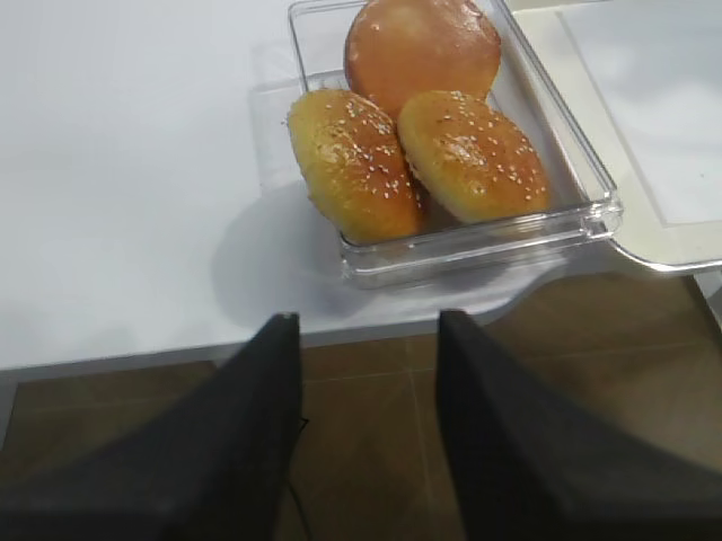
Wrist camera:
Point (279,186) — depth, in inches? 13.2 inches.
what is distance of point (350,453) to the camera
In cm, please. 103.4 centimetres.
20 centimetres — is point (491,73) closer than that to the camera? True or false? False.
